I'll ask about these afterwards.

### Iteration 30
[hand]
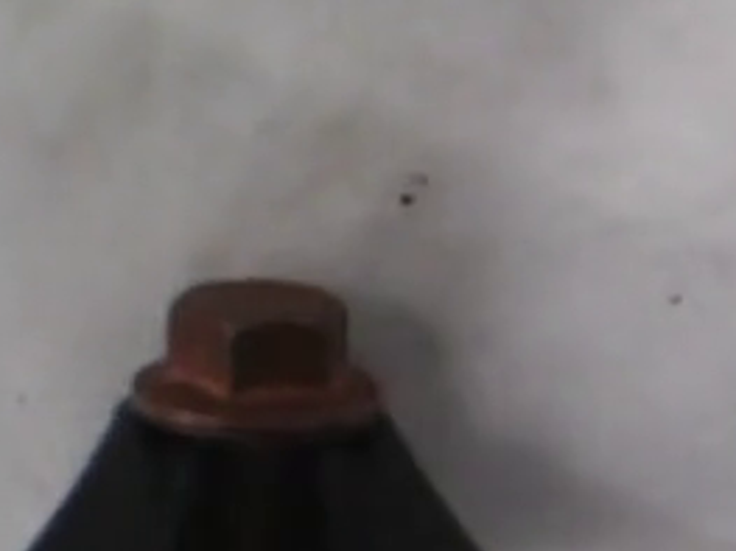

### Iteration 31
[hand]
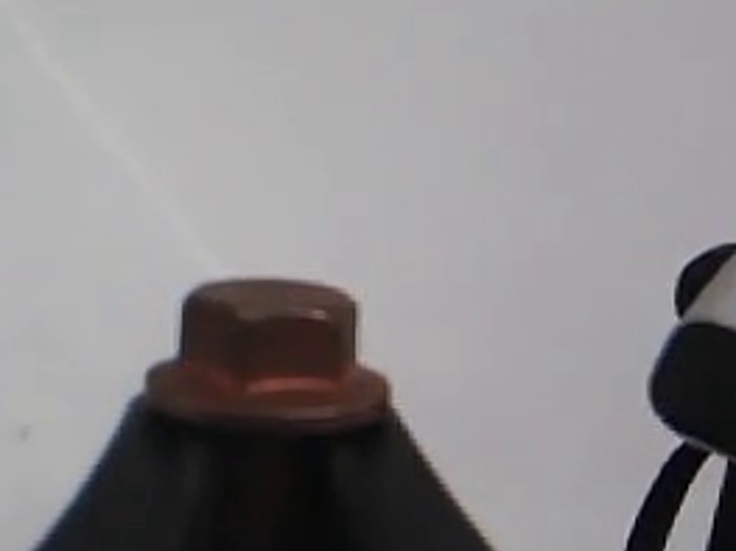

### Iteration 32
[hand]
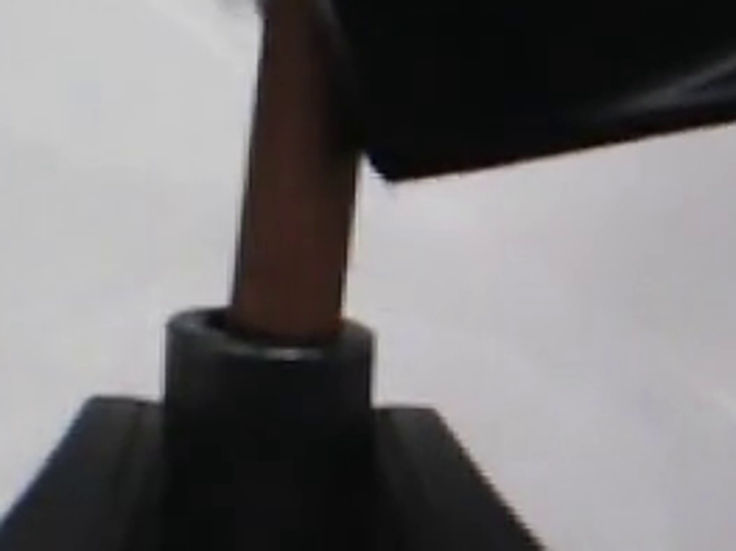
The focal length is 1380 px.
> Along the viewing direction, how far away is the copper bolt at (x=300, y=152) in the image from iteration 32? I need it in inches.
4.3 inches.
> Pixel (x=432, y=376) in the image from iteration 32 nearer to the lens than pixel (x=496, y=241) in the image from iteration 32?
Yes.
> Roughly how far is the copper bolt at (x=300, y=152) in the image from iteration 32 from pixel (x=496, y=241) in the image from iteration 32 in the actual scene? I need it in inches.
24.2 inches.
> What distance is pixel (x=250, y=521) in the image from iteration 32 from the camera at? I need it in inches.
4.3 inches.
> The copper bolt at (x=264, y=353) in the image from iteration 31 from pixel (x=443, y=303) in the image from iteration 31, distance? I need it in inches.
25.0 inches.
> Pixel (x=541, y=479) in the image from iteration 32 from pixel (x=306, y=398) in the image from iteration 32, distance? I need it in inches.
19.2 inches.
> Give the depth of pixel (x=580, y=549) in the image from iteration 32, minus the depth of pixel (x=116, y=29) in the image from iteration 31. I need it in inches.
-9.3 inches.
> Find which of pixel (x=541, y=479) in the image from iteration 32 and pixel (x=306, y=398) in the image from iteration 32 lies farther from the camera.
Pixel (x=541, y=479) in the image from iteration 32.
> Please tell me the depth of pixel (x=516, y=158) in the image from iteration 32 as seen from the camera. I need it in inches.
4.2 inches.
